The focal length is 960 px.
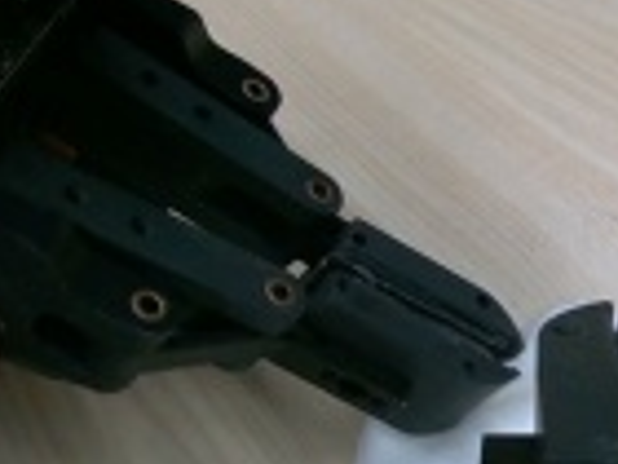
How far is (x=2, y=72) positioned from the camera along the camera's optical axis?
0.150 m

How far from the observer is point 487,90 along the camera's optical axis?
25.7 centimetres

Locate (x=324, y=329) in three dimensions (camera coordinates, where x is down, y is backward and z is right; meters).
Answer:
(0.017, -0.166, 0.003)

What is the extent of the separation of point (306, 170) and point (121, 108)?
3.2 centimetres

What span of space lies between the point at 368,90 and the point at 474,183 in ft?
0.161

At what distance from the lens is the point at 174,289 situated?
15.3cm

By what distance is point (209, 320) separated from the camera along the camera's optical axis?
0.519 feet

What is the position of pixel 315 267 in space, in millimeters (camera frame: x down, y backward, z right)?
(7, -177, 2)

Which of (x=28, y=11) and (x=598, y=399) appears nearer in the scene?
(x=598, y=399)

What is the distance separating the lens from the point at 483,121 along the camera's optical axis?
0.818 ft

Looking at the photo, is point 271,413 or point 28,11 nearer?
point 28,11

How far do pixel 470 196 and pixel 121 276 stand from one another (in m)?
0.106

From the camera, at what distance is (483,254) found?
0.219m

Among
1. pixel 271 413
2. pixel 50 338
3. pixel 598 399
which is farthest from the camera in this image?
pixel 271 413

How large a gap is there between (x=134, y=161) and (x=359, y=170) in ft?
0.277

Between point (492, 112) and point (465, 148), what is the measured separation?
0.014 metres

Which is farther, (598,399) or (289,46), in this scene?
(289,46)

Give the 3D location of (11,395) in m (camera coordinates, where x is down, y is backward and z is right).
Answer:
(0.037, -0.230, -0.063)

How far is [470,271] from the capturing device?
21.6 centimetres

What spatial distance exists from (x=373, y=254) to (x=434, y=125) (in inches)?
3.46

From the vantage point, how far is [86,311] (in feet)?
0.481

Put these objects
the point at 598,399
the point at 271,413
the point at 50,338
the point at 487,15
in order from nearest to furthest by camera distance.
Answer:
the point at 598,399 < the point at 50,338 < the point at 271,413 < the point at 487,15

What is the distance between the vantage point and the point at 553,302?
20.3cm
